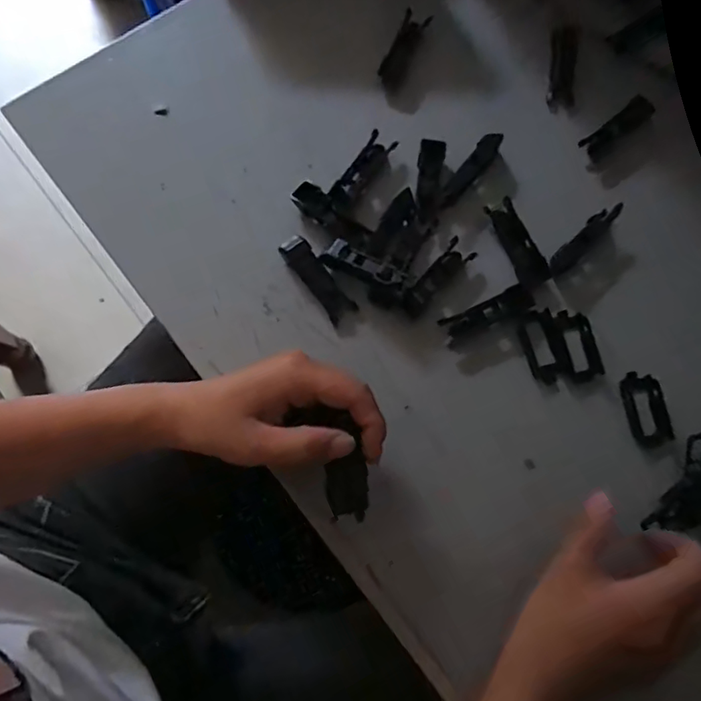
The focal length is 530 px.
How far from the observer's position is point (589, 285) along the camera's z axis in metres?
0.374

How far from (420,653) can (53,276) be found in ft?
3.582

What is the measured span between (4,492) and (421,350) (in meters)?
0.263

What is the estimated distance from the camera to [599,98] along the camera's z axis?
0.407 meters

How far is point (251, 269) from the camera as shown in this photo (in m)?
0.369

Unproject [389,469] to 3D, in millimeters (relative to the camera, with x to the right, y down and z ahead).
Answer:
(26, 78, 349)

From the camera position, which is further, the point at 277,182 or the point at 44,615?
the point at 277,182

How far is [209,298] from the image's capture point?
0.369 meters

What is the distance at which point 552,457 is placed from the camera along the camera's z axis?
356 mm

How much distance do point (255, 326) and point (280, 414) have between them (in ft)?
0.330

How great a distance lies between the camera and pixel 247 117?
391mm

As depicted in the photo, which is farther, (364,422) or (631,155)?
(631,155)

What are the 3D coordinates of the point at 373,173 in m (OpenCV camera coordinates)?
(0.017, -0.128, 0.387)

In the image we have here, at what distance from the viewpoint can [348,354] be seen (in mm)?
364

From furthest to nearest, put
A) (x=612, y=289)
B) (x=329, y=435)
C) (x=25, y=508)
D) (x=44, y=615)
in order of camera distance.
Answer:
(x=25, y=508)
(x=612, y=289)
(x=44, y=615)
(x=329, y=435)

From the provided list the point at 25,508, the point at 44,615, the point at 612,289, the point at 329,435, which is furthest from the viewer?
the point at 25,508

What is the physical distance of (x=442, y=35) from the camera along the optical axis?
1.358 feet

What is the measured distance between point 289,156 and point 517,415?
0.243m

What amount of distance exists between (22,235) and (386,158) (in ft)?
3.264

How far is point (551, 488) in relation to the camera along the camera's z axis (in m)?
0.349

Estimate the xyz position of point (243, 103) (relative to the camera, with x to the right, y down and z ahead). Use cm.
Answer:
(-7.9, -18.2, 39.2)

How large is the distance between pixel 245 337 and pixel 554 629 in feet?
0.835

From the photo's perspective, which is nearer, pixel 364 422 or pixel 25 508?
pixel 364 422
